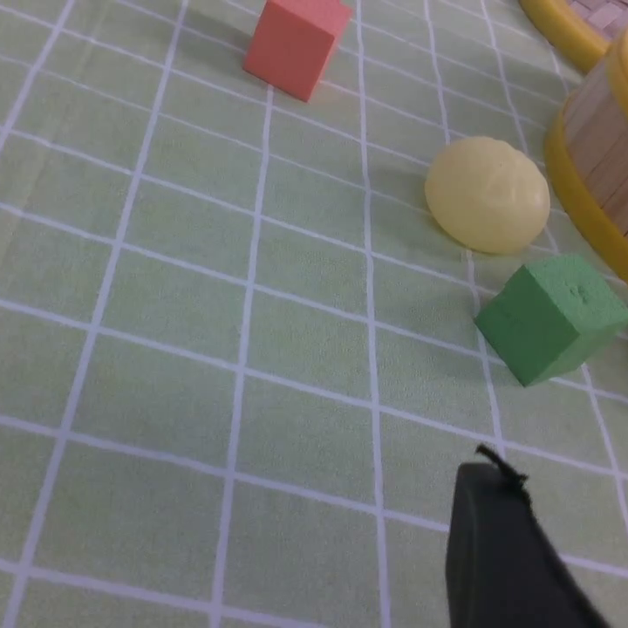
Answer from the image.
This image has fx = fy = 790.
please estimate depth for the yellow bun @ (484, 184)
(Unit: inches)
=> Roughly 12.9 in from the viewpoint.
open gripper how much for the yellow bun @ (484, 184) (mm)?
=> Close to 54 mm.
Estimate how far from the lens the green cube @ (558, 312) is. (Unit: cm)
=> I'd estimate 28.1 cm.
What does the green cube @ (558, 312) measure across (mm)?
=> 48 mm wide.
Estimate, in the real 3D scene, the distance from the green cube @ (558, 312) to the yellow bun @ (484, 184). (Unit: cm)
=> It's about 7.3 cm.
